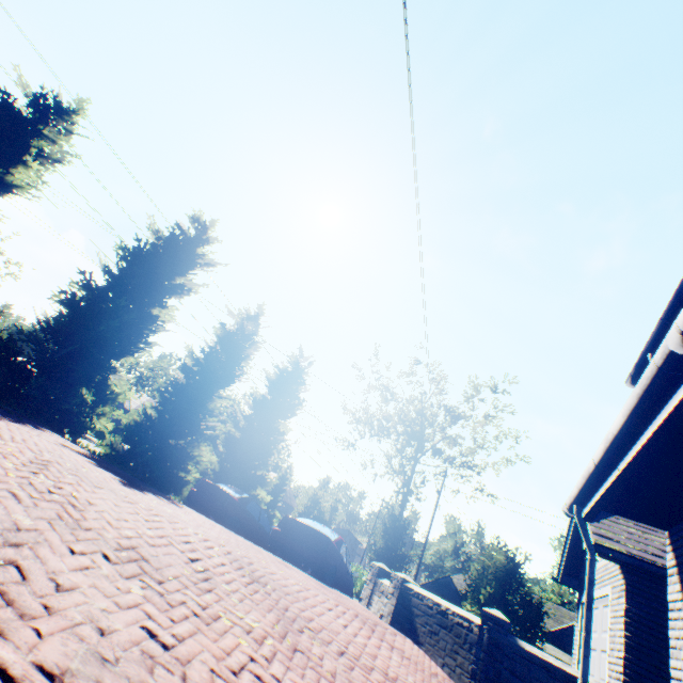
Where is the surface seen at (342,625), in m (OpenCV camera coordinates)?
(0.01, 3.96, 4.75)

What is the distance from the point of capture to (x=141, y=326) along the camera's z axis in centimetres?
1345

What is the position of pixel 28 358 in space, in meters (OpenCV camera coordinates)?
(-9.46, 0.50, 10.31)

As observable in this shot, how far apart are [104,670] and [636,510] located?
7.26 m

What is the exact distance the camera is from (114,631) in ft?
6.57

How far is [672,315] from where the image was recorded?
20.2 feet

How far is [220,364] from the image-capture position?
17844 millimetres

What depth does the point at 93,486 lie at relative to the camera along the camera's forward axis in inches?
187

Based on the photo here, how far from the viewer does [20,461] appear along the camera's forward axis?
13.3 ft

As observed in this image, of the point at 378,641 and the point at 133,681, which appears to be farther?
the point at 378,641

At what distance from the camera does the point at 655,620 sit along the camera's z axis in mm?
6688

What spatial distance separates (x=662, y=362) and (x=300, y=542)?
9193mm

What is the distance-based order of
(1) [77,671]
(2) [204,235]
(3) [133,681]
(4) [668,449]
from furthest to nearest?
(2) [204,235], (4) [668,449], (3) [133,681], (1) [77,671]

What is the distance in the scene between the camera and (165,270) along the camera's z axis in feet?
45.0

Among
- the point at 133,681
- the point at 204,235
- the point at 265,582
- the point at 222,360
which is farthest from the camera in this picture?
the point at 222,360

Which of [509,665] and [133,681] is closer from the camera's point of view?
[133,681]

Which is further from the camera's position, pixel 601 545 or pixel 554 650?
pixel 554 650

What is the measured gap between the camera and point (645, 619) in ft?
22.1

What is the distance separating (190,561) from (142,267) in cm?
1237

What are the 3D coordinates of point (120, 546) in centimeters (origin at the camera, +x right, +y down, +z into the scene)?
(-208, 193, 321)

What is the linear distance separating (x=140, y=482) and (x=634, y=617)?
36.1 feet

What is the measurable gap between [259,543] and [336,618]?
30.4ft

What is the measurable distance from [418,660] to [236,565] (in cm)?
322
